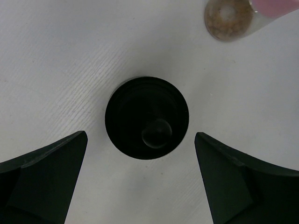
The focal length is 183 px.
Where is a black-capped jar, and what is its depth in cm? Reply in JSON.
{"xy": [147, 117], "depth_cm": 11.5}
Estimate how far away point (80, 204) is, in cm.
24.9
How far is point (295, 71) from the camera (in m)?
0.258
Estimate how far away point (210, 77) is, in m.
0.242
